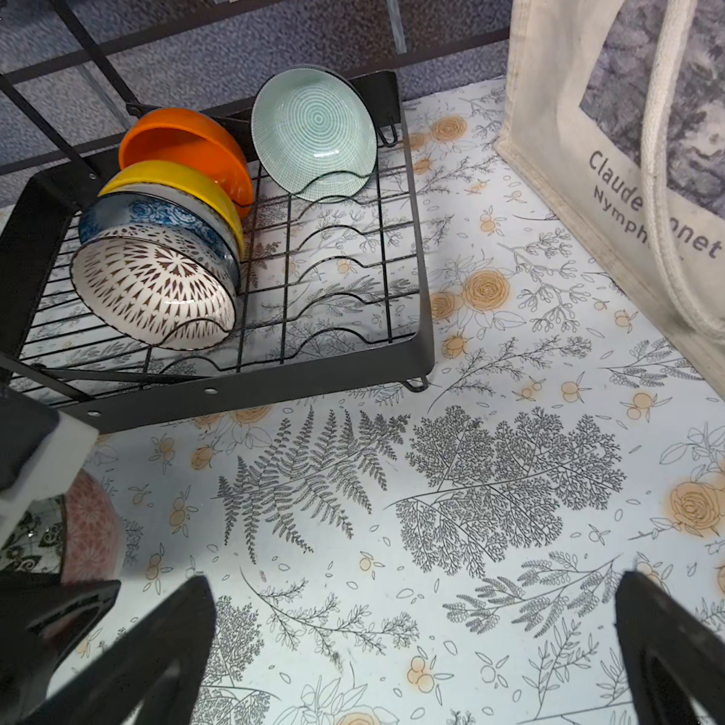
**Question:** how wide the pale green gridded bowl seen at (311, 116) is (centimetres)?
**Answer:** 11.1 cm

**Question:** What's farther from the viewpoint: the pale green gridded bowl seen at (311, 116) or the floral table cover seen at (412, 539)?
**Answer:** the pale green gridded bowl

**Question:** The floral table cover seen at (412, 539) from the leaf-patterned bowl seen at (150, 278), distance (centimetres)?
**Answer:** 29.9 cm

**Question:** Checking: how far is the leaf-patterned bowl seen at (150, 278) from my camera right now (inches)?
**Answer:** 13.8 in

